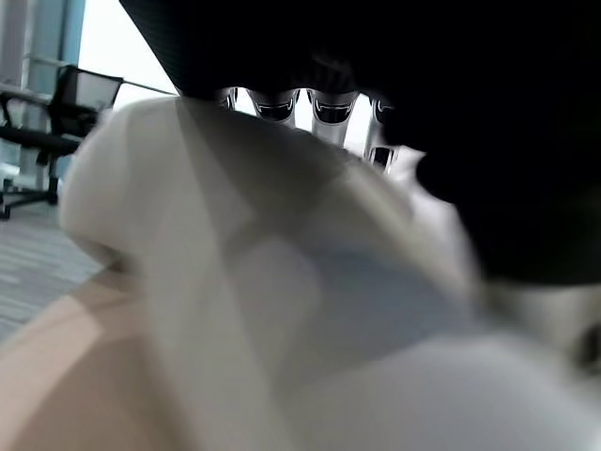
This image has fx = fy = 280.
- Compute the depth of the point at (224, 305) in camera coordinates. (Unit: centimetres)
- Depth: 7.4 centimetres.
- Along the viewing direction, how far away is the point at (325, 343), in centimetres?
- The point at (325, 343) sits about 6.6 centimetres away.
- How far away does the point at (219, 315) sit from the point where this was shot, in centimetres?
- 7.4 centimetres.
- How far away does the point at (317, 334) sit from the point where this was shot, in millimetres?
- That's 67 millimetres.
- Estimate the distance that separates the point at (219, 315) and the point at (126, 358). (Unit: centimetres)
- Roughly 3.5 centimetres.
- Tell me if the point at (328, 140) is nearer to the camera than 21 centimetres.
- yes
